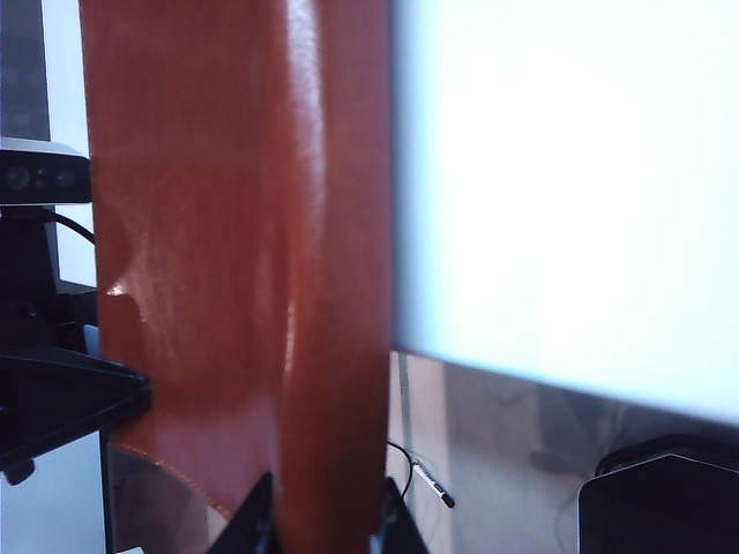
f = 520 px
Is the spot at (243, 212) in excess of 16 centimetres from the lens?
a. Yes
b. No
b. No
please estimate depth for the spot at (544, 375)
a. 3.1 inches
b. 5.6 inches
a. 3.1 inches
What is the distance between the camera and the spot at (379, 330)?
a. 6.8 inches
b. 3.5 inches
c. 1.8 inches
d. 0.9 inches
b. 3.5 inches
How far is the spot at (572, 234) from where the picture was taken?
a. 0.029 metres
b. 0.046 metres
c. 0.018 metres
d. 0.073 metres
d. 0.073 metres
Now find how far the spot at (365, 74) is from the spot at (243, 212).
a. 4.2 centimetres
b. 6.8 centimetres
a. 4.2 centimetres
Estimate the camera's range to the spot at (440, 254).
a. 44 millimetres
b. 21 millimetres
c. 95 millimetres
c. 95 millimetres
